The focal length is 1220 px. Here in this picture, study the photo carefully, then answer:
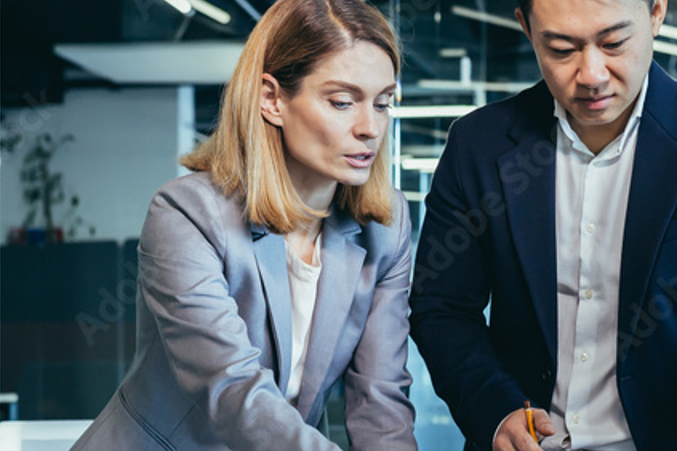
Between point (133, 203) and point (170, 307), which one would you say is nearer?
point (170, 307)

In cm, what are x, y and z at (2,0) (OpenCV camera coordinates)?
(-109, -73, 397)

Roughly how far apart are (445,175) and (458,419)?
418 millimetres

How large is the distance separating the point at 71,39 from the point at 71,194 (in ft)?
1.65

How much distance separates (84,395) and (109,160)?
2.48 feet

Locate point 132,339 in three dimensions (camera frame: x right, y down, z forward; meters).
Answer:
(-0.66, 0.36, 3.87)

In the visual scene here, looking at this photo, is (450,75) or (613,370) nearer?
(613,370)

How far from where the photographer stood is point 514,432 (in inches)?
63.9

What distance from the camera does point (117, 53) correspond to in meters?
3.89

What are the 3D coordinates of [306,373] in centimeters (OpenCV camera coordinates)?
(-5, 22, 181)

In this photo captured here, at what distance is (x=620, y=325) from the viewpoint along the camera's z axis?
1836 mm

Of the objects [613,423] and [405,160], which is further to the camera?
[405,160]

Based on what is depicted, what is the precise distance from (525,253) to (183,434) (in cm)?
59

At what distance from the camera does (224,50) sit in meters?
3.87

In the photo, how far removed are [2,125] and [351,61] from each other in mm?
2390

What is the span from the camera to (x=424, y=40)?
3778mm

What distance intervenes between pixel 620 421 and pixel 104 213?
2369 millimetres

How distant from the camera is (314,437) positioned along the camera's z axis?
158cm

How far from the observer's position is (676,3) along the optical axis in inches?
149

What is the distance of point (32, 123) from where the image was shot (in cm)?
389

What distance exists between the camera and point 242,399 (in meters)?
1.60
